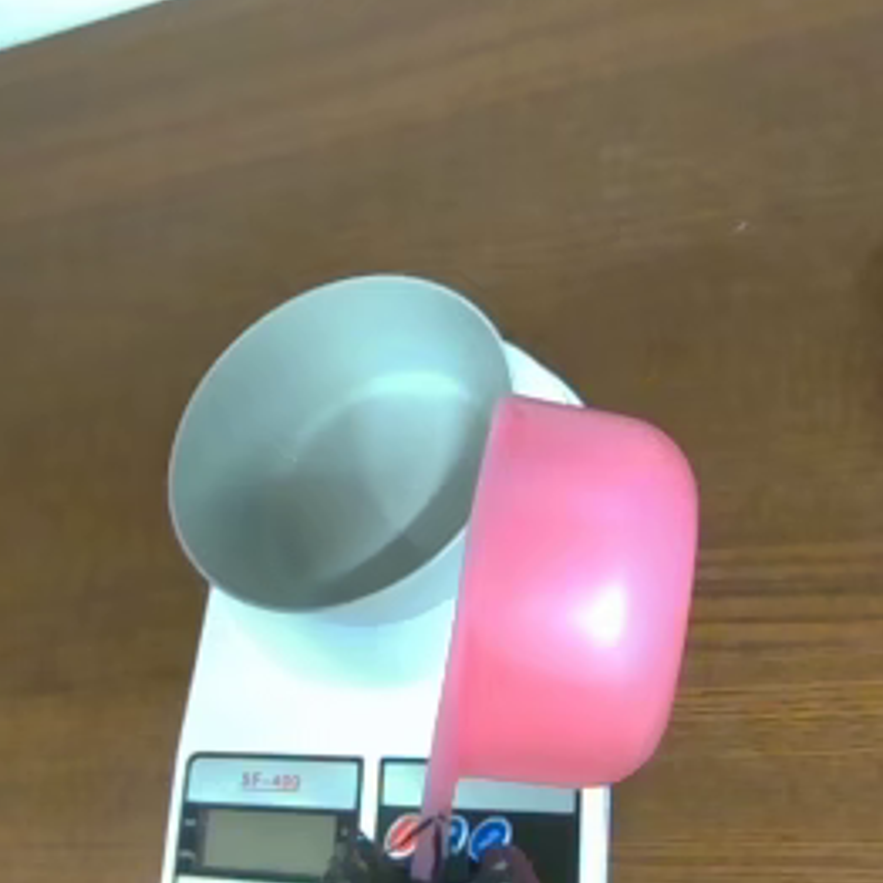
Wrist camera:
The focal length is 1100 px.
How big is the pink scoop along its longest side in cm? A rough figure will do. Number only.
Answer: 4
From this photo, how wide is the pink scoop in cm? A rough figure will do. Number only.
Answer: 2
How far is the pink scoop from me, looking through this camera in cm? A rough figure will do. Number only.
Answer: 11
